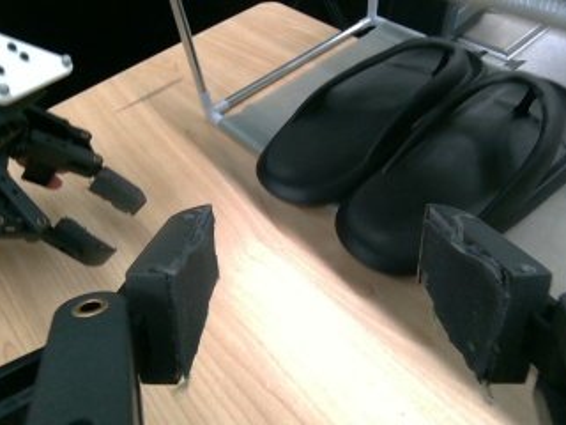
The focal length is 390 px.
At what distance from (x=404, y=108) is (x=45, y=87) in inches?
9.84

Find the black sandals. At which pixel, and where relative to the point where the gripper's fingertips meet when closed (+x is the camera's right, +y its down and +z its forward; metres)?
(444, 133), offset (0.125, -0.072, 0.206)

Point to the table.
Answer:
[285,353]

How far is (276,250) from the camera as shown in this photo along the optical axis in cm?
30.9

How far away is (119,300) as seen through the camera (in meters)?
0.067

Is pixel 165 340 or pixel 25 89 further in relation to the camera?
pixel 25 89

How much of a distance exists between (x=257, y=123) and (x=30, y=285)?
9.72 inches

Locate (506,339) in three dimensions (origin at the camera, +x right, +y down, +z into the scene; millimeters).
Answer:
(42, 24, 71)

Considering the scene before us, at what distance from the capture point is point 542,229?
0.952 ft

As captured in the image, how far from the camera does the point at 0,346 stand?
0.285 metres

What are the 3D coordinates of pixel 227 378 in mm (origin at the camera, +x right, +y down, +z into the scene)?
(-37, 109, 254)

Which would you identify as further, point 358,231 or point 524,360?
point 358,231

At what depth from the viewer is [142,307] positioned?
6.9 centimetres

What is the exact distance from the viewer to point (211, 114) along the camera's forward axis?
0.403 m

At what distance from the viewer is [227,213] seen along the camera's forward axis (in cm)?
33.6

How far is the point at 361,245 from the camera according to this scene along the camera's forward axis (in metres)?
0.263

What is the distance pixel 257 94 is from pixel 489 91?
23.5cm

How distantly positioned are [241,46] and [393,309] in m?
0.387
